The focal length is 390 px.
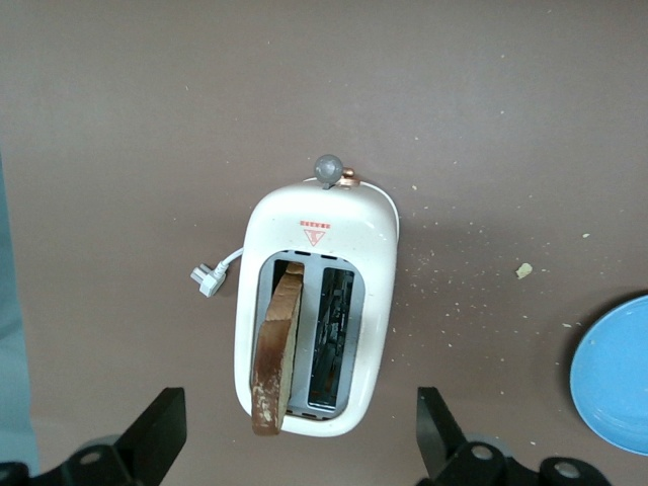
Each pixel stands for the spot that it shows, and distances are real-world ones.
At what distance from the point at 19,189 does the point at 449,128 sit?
558 millimetres

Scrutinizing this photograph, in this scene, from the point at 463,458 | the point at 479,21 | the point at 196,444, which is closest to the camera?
the point at 463,458

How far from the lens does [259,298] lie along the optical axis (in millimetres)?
331

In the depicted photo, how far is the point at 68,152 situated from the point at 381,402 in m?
0.518

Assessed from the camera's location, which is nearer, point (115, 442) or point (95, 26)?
point (115, 442)

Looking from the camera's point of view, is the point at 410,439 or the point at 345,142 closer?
the point at 345,142

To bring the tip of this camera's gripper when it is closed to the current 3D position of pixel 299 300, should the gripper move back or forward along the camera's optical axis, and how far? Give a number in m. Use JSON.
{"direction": "forward", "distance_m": 0.155}

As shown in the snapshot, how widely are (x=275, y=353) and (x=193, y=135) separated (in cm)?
32.2

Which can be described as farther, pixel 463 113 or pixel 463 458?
pixel 463 113

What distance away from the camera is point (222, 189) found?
48.2 centimetres

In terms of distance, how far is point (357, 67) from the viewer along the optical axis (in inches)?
16.97

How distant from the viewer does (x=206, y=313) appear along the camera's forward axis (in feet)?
1.703

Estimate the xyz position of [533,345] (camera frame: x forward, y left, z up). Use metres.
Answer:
(0.464, -0.245, -0.117)

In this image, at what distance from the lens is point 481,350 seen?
0.474 metres

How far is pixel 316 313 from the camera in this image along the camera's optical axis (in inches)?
13.02

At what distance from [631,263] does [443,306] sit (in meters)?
0.207

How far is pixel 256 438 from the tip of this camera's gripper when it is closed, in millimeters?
446

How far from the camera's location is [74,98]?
48.6 centimetres

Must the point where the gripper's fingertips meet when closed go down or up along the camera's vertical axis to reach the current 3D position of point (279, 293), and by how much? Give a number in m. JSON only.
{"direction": "up", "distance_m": 0.027}

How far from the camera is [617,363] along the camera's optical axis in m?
0.446

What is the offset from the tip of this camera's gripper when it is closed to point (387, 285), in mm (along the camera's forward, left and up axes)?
(152, -59, 32)

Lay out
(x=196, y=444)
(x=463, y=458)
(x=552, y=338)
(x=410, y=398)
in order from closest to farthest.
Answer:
(x=463, y=458) → (x=552, y=338) → (x=410, y=398) → (x=196, y=444)

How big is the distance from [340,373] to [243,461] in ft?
1.066

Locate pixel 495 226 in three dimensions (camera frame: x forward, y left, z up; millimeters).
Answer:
(443, -191, 24)

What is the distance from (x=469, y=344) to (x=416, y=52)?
0.342 meters

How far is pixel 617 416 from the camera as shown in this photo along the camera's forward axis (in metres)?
0.457

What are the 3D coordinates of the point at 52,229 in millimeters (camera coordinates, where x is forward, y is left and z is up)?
(528, 373, 25)
